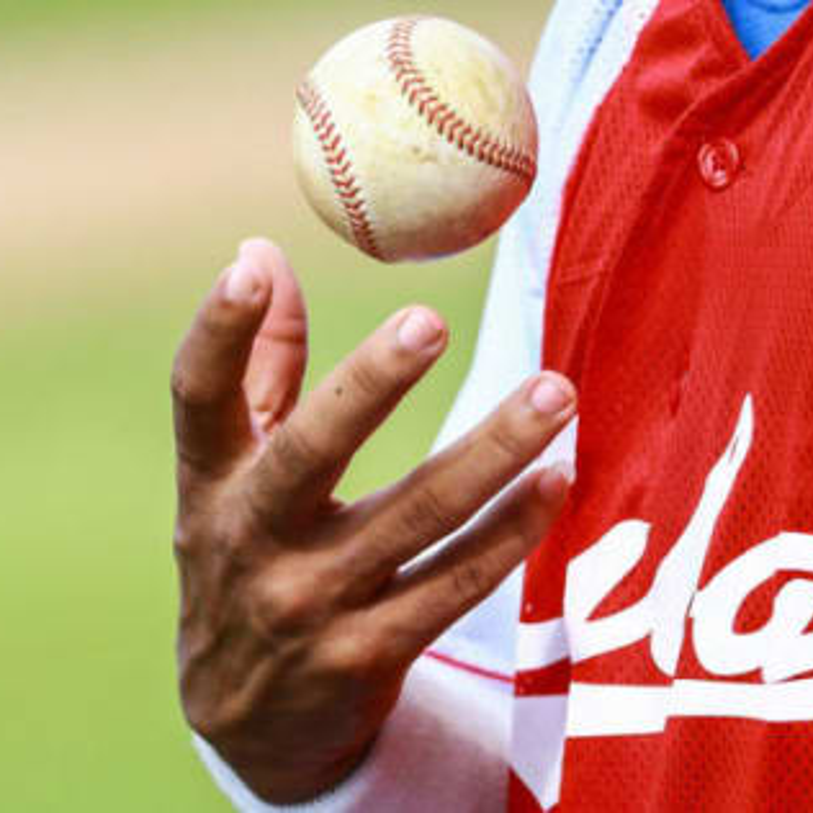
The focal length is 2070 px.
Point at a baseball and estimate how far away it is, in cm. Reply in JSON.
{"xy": [415, 137], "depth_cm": 62.0}
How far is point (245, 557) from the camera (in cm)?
59.2
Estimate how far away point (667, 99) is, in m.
0.635
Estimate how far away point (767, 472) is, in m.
0.572
